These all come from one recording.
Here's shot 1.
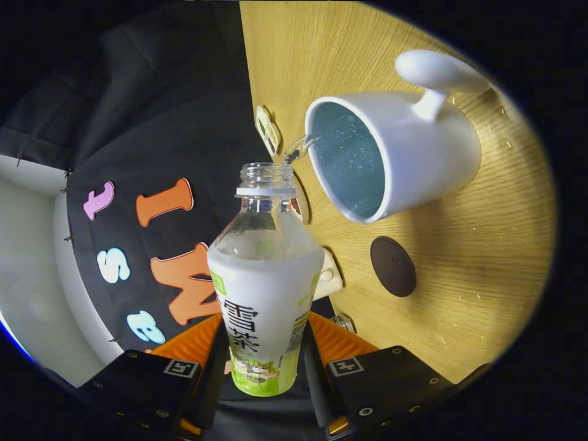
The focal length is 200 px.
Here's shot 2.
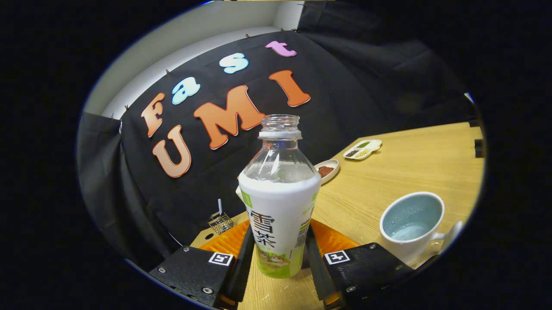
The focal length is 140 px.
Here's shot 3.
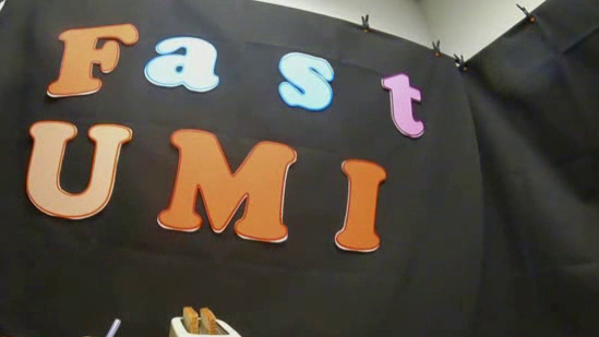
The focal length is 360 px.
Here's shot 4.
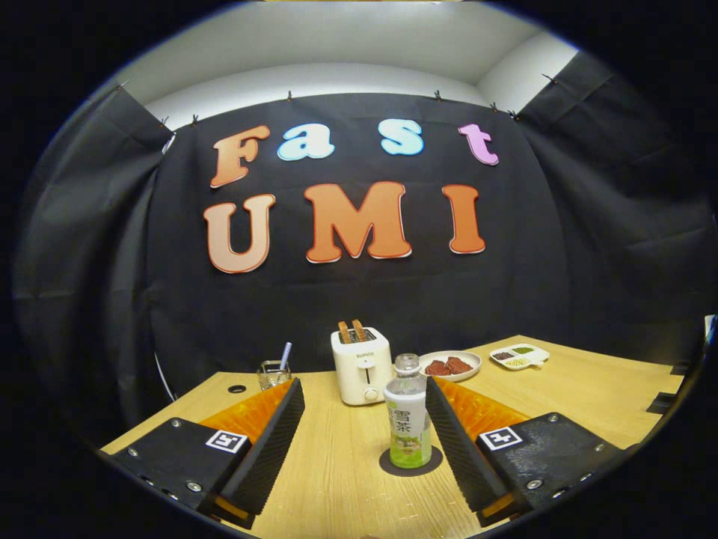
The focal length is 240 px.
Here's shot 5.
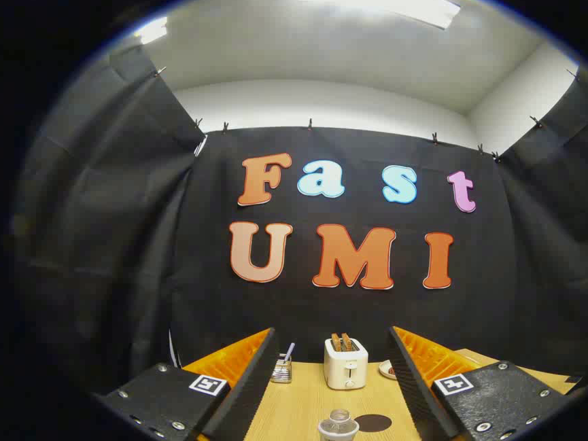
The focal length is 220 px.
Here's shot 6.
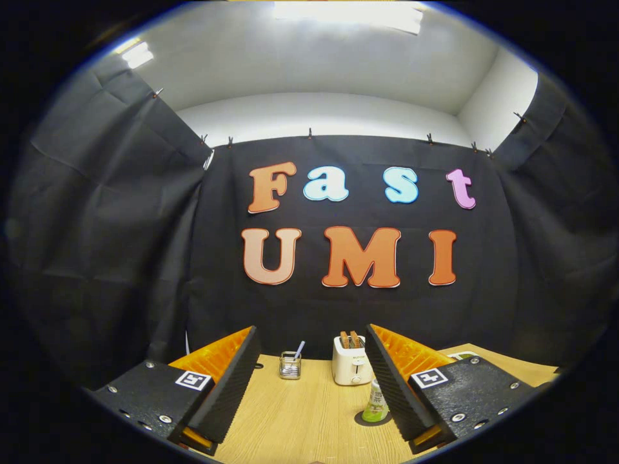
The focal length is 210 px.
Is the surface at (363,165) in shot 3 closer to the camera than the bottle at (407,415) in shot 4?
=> No
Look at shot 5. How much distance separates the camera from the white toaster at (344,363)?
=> 455 mm
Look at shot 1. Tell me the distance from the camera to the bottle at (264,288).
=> 79 mm
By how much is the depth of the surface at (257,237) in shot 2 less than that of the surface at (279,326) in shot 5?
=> 682 mm
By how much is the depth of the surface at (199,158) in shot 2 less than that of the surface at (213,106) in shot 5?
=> 1351 mm
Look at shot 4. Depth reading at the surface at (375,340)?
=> 457 mm
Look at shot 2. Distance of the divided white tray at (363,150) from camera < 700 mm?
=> Yes
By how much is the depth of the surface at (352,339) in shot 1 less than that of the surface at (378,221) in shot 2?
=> 91 mm
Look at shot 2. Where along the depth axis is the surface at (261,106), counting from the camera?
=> 663 mm
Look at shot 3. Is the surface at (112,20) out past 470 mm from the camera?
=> Yes
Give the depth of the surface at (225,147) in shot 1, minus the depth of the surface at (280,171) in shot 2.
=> 641 mm
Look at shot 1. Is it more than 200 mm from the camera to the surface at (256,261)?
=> No
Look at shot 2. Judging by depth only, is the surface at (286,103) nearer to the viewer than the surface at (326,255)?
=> No
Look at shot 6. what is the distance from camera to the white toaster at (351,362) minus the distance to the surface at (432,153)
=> -562 mm
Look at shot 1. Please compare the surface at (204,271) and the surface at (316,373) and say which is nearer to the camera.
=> The surface at (316,373)
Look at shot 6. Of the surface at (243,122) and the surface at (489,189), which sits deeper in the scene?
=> The surface at (243,122)
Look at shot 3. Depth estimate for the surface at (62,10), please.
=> 933 mm
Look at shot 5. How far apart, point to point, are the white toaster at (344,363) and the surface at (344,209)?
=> 684 mm
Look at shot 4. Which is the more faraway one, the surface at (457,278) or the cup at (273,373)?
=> The surface at (457,278)
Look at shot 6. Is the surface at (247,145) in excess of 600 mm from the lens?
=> Yes
